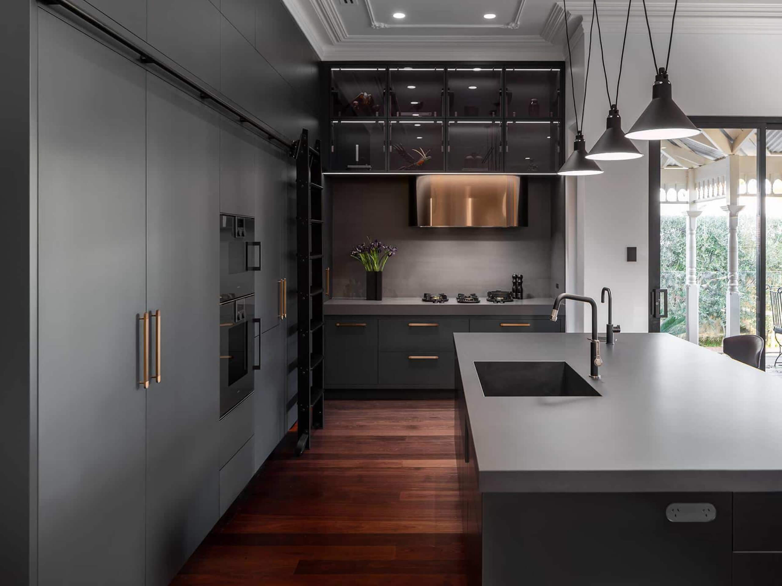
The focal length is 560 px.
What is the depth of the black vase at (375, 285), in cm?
512.1
